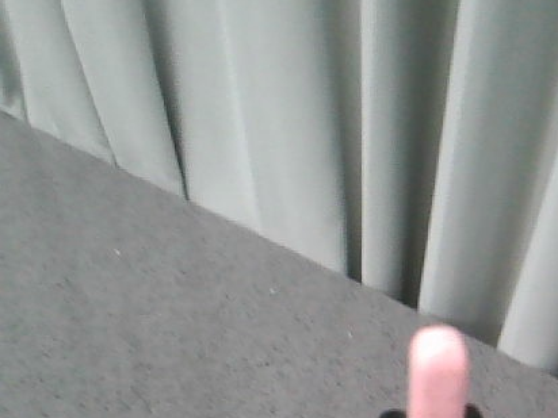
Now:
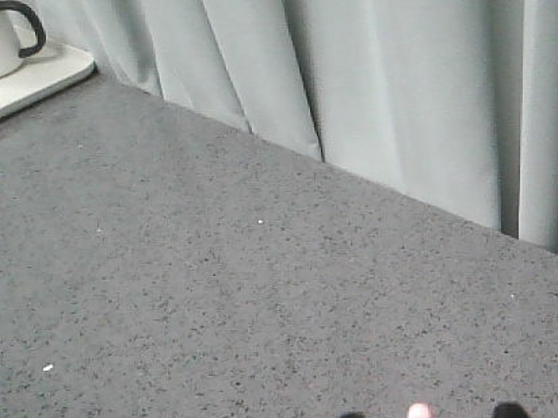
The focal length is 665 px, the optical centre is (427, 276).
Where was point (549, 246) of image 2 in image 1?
[388, 292]
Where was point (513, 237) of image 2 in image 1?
[357, 281]
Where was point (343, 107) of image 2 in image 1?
[209, 152]
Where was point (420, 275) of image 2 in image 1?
[269, 311]
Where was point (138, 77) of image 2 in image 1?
[4, 100]
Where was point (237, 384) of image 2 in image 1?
[81, 406]
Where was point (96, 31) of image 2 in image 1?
out of view
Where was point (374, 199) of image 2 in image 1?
[233, 238]
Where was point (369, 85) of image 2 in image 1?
[233, 136]
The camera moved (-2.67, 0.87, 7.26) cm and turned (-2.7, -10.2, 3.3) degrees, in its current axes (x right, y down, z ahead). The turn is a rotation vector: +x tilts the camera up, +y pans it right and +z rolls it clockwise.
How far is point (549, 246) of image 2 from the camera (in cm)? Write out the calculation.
Match in image 1: (388, 292)
Lens distortion: small
With the camera's turn undone = (388, 292) rotated by (2.7, 10.2, -3.3) degrees = (507, 259)
Disparity in x = 507 - 549 = -42 px
Pixels from centre = 507 - 427 = 80 px
Depth = (focal length × move right - pixels from centre × move ahead) / disparity = (665 × (-2.67) - 80 × 7.26) / (-42) = (-1775.55 - 580.8) / (-42) = -2356.35 / (-42) = 56.1 cm
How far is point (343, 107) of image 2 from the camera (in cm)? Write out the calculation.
Match in image 1: (209, 152)
Lens distortion: small
With the camera's turn undone = (209, 152) rotated by (2.7, 10.2, -3.3) degrees = (325, 134)
Disparity in y = 134 - 107 = 27 px
Pixels from centre = 134 - 276 = -142 px
Depth = (focal length × move down - pixels from centre × move ahead) / disparity = (665 × 0.87 - (-142) × 7.26) / 27 = (578.55 - (-1030.92)) / 27 = 1609.47 / 27 = 59.6 cm
